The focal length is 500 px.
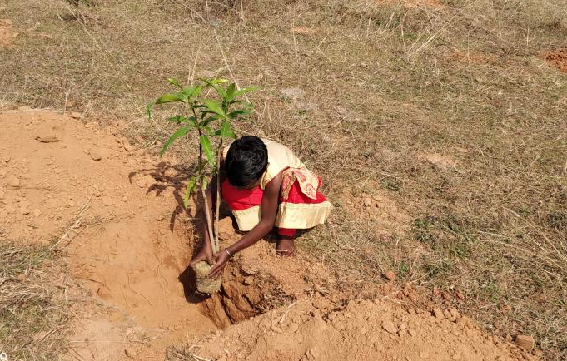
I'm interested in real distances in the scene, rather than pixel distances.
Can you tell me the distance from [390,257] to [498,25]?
13.7ft

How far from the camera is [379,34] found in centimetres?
502

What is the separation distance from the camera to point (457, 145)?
3.43 meters

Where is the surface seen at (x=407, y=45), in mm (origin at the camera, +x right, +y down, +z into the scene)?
(1230, -1342, 4907)

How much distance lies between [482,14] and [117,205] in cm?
488

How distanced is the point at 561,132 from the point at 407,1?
276 centimetres

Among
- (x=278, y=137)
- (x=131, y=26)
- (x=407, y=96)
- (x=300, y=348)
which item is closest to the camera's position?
(x=300, y=348)

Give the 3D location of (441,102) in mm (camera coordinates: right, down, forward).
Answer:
(1260, -621, 3951)

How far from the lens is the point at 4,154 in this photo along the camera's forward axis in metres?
2.60

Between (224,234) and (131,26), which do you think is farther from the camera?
(131,26)

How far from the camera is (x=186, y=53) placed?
4.39m

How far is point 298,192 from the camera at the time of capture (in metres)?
2.36

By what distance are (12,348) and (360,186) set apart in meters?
1.91

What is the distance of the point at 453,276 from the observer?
2387 mm

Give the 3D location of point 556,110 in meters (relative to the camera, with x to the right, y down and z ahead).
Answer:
(2.17, -0.56, 3.95)

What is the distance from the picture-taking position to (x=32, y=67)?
386 centimetres

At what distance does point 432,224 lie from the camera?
2.70 metres

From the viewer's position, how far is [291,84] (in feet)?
13.2

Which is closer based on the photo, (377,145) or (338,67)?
(377,145)

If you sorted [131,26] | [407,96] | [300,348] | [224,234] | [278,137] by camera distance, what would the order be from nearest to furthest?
1. [300,348]
2. [224,234]
3. [278,137]
4. [407,96]
5. [131,26]

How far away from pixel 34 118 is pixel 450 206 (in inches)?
95.6

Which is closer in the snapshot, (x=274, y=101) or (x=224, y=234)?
(x=224, y=234)

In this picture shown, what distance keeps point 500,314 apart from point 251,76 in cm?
265
